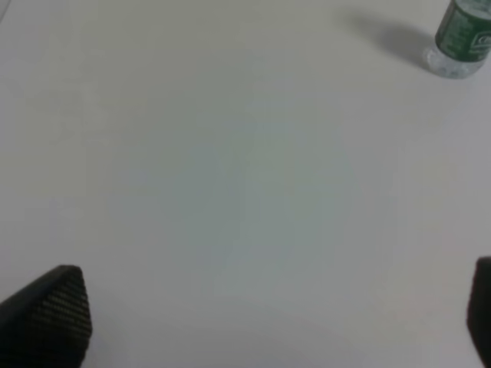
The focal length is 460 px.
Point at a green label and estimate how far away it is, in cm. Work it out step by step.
Pixel: (464, 34)
Edge pixels: (452, 58), (475, 17)
Size in the image = sqrt((475 - 452)**2 + (58 - 17)**2) = 47 px
Actual size ~ 4.6 cm
Depth = focal length * actual size / size in the image = 460 * 4.6 / 47 = 45.0 cm
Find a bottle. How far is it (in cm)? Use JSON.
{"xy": [459, 51], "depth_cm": 45.0}
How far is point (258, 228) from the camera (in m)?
0.35
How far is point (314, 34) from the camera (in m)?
0.51
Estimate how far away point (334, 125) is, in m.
0.42
